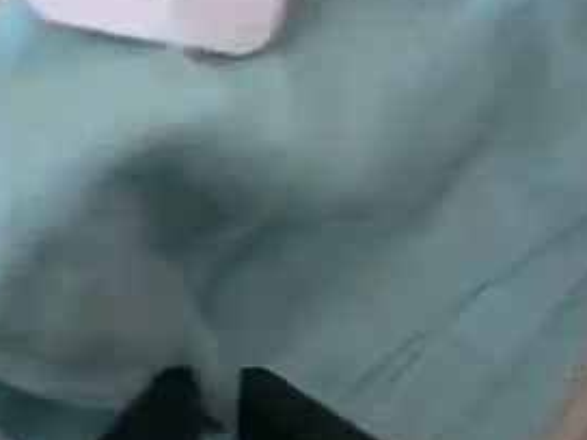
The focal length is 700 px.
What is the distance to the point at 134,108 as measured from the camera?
9.2 centimetres

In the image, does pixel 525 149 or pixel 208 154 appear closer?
pixel 208 154

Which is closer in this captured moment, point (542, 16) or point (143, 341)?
point (143, 341)

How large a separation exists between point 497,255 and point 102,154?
8.4 cm

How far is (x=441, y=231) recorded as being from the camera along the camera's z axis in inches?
5.29

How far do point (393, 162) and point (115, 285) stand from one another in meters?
0.049

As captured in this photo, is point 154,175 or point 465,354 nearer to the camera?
point 154,175

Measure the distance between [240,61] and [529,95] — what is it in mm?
62

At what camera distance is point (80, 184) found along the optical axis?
8.7cm

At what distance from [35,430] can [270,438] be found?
4.4 centimetres

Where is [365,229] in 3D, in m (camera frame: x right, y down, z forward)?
(0.012, 0.002, 0.124)

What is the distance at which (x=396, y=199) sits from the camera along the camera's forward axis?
4.83 inches

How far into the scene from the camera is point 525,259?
14.6 centimetres

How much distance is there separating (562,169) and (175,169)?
3.23 inches

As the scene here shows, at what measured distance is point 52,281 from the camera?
0.287 ft

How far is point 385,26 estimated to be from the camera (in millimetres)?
115

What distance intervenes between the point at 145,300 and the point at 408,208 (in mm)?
51

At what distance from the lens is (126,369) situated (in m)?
0.098

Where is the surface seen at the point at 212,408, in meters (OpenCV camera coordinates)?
(-0.013, 0.031, 0.112)

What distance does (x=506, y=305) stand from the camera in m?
0.146

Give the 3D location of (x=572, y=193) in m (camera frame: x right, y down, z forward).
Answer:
(0.053, -0.005, 0.148)
